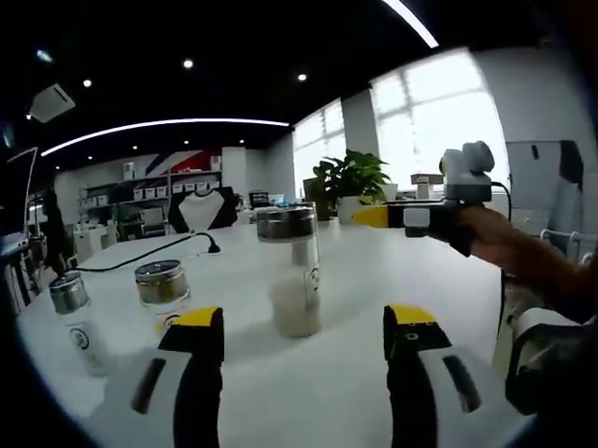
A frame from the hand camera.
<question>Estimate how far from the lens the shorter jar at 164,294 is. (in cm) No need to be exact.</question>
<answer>It's about 11cm away.</answer>
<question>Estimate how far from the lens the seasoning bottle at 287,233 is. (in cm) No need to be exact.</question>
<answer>It's about 16cm away.</answer>
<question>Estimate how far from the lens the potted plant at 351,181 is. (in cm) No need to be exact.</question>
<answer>It's about 90cm away.</answer>
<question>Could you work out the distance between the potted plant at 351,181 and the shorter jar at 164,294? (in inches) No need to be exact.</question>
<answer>About 35in.</answer>
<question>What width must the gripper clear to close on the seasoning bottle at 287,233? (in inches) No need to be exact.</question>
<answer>Something like 2in.</answer>
